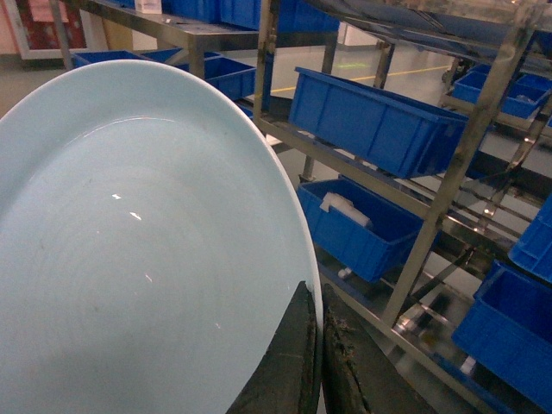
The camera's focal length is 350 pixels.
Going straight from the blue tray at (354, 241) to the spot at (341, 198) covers 6.3 in.
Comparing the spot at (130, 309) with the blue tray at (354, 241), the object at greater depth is the blue tray at (354, 241).
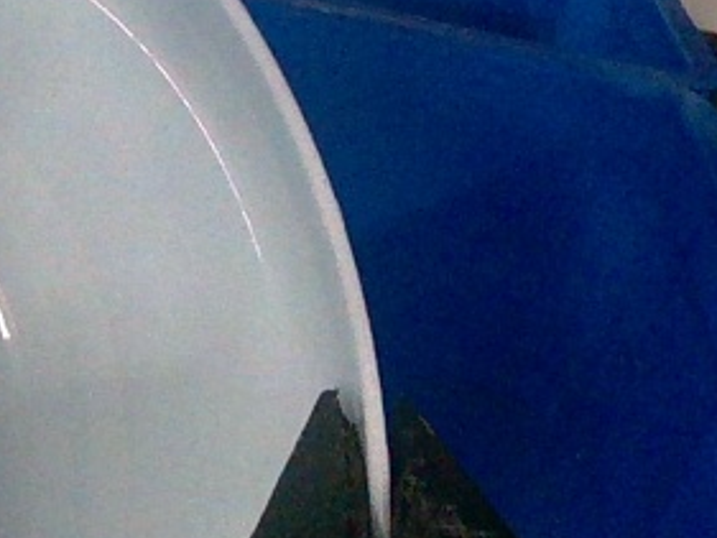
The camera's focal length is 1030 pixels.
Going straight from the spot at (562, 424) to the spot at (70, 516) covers 13.2 in.
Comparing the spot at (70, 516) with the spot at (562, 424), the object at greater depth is the spot at (562, 424).
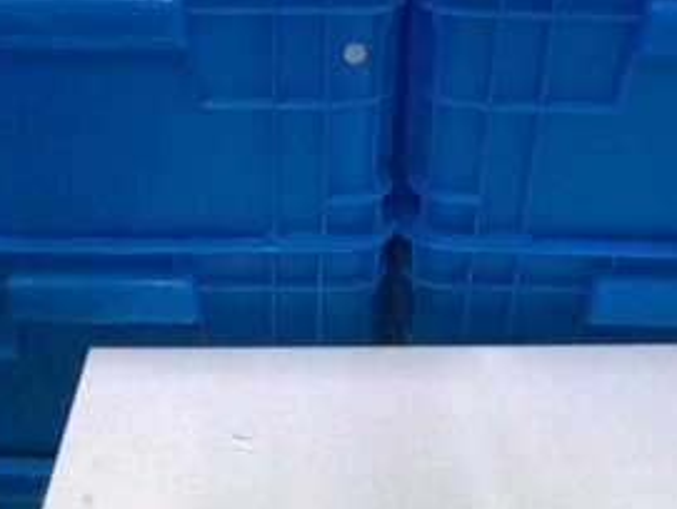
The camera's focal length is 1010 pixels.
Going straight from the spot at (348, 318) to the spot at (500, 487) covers 5.7 in.
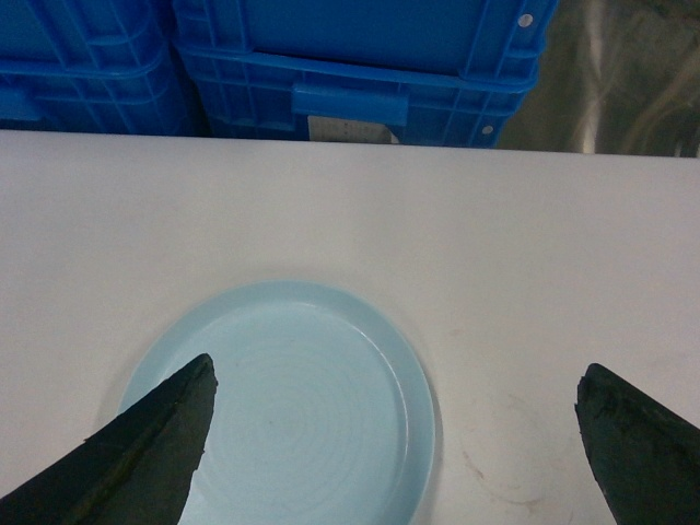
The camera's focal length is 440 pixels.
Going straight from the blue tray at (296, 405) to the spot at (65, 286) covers 7.3 in.
